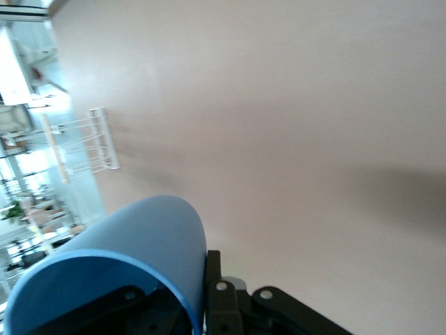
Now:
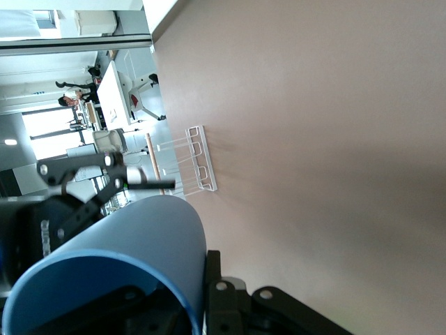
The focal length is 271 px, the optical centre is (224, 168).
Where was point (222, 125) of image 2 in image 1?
[117, 109]
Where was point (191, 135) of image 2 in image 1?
[91, 117]
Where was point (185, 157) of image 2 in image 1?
[88, 137]
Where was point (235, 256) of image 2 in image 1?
hidden
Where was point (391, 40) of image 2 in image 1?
[215, 56]
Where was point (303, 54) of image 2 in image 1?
[168, 56]
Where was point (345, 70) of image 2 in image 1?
[193, 74]
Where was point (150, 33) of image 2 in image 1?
[46, 7]
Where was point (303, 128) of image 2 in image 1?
[173, 116]
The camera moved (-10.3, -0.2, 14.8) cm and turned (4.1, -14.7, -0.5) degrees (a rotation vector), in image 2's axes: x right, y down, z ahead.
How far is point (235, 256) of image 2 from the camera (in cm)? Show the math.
Same point in image 1: hidden, so can't triangulate
Depth ≈ 95.2 cm
